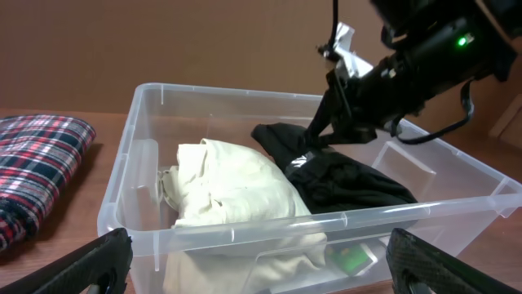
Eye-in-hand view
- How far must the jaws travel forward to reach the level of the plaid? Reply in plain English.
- Close to 23.9 cm.
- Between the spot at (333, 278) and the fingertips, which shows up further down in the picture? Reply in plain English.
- The spot at (333, 278) is further down in the picture.
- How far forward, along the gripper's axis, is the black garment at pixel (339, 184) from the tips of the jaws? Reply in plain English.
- Looks like 17.7 cm.
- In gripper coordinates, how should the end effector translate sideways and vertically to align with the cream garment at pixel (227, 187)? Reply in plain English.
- It's 3.8 cm to the left and 9.7 cm down.
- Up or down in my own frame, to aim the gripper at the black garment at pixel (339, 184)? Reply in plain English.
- It's down in the gripper's frame.
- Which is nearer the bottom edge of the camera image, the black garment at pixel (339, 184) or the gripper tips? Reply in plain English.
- The gripper tips are closer to the bottom edge than the black garment at pixel (339, 184).
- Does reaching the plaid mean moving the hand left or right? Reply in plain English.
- From what I can see, left.
